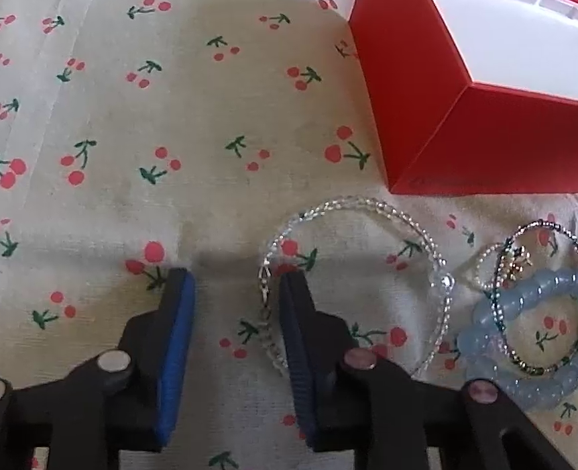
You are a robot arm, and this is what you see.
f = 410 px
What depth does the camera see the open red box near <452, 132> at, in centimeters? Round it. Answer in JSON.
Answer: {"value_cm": 11}
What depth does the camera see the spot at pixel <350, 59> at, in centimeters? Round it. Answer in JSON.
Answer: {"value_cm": 15}
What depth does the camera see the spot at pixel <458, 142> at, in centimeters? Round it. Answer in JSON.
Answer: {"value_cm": 11}
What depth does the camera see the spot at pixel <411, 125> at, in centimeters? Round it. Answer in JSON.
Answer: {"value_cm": 12}
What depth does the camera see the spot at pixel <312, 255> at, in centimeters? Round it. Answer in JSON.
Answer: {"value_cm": 12}
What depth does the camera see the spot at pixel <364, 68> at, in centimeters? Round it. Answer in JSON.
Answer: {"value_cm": 15}
